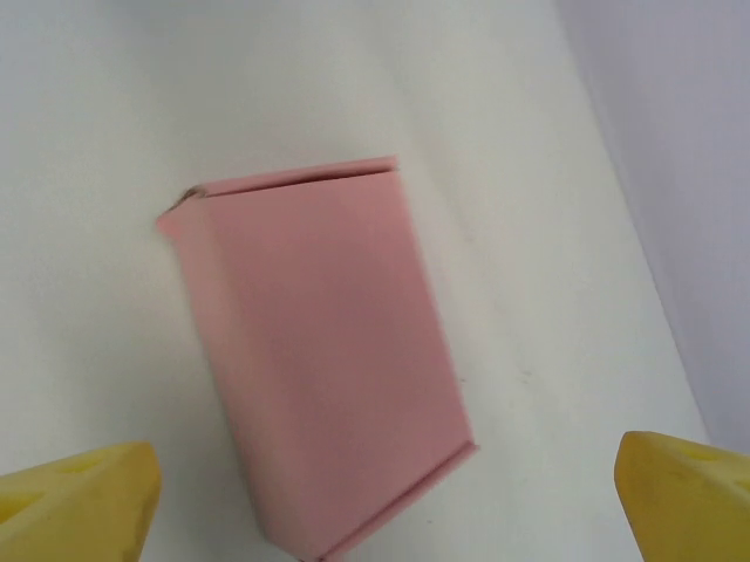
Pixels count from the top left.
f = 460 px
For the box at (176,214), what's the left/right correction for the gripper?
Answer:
8 cm to the left.
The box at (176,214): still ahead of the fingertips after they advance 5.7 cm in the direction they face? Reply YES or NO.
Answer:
YES.
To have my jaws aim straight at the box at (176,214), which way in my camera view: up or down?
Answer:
Up.
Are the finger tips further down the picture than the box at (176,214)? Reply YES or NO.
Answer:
YES.
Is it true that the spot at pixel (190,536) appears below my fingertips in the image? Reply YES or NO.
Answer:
YES.
